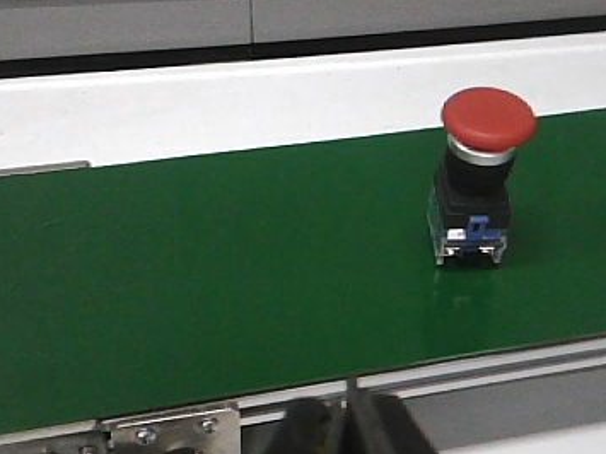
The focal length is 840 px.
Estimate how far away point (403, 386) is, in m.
0.350
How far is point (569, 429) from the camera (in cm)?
40.4
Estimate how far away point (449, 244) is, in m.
0.362
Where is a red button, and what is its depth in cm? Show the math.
Location: (487, 118)
Edge pixels: (442, 119), (535, 119)
Apparent size = 535 - 442 = 93 px
Physical size ≈ 3.6 cm
Depth = focal length · physical size / apparent size = 840 · 3.6 / 93 = 32.5 cm
